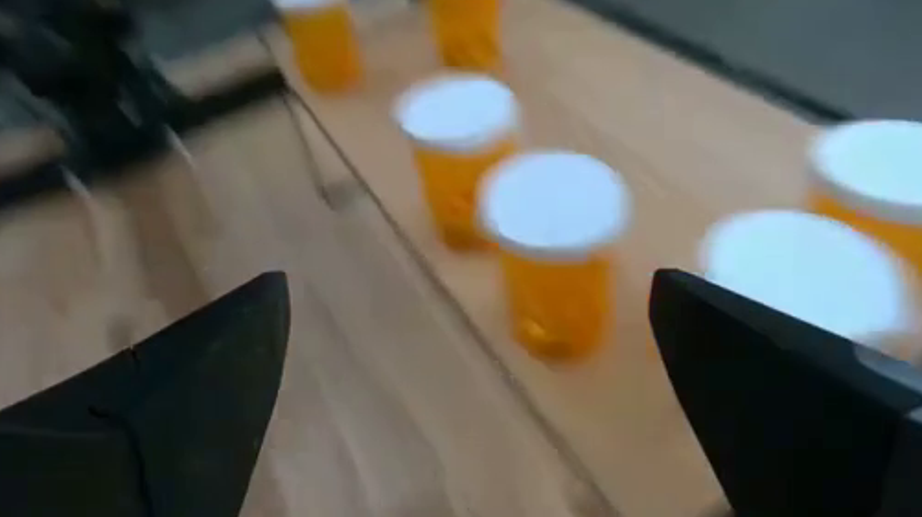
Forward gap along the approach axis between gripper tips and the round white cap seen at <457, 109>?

13.5 cm

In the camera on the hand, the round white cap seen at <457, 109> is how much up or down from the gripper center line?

0.3 cm up

